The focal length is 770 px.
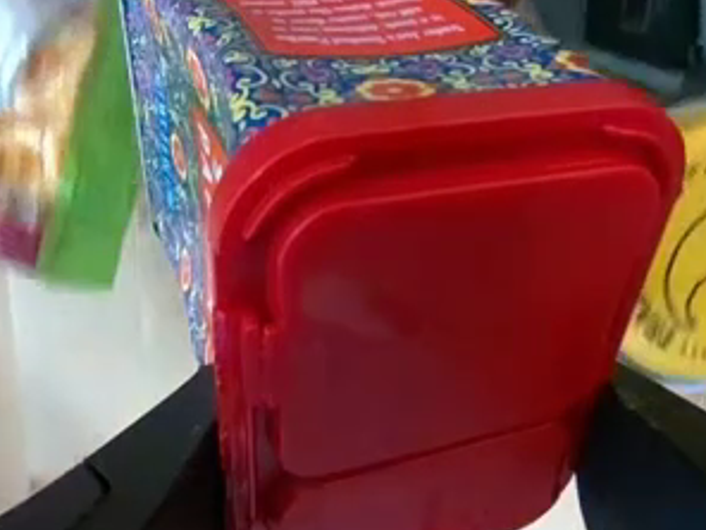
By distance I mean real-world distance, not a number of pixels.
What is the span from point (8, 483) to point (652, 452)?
0.249 metres

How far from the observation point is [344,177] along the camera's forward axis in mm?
64

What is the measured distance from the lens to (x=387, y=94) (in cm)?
7.0

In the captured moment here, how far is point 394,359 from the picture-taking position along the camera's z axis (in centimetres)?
7.5

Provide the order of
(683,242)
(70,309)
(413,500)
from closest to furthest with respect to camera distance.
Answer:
(413,500) → (683,242) → (70,309)

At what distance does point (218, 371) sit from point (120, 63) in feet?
0.289

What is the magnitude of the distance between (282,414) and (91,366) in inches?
7.73

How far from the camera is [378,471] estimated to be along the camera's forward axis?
84 mm

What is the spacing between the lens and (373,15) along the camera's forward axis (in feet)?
0.278

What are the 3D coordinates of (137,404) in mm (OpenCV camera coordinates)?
(-73, 47, 258)

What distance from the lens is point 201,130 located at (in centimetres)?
8.0

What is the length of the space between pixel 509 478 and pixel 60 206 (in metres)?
0.096

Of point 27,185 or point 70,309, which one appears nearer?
point 27,185

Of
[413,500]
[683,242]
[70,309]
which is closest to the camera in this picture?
[413,500]

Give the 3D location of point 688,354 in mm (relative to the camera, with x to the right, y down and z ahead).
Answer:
(59, 16, 138)

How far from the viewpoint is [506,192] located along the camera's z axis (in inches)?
2.67

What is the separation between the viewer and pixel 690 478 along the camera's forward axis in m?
0.072

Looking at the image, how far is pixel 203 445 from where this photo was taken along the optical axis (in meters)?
0.079

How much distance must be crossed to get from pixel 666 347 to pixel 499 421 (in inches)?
2.54

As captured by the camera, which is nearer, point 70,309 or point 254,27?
point 254,27

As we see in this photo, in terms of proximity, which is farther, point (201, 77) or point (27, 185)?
point (27, 185)

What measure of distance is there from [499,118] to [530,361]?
0.091 ft

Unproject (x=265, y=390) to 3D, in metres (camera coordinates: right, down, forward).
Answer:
(-0.008, 0.012, 0.073)
